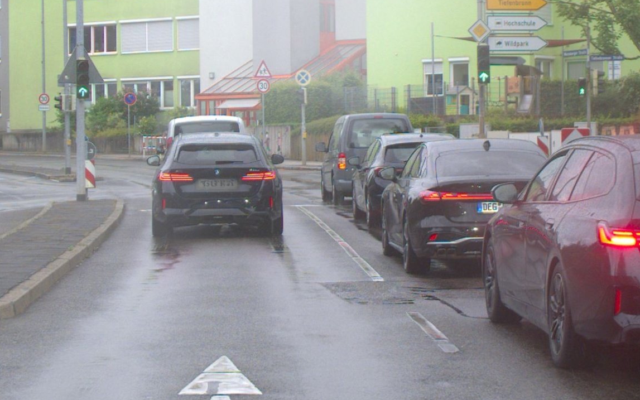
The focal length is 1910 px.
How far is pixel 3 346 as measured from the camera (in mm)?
13298

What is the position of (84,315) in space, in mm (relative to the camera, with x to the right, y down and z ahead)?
(-1920, 934, 15545)

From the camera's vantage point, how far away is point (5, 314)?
15.2m

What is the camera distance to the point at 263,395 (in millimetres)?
10805

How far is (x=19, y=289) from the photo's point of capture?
50.8 ft

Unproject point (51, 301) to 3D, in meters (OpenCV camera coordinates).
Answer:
(-2.34, 0.88, 16.59)

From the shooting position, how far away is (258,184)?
26843mm

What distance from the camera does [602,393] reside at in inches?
443

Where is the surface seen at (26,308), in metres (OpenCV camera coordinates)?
(-2.36, 0.87, 15.35)

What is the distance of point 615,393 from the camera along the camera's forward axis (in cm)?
1125

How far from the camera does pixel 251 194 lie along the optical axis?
26.8m

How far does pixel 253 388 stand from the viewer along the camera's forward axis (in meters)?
11.3
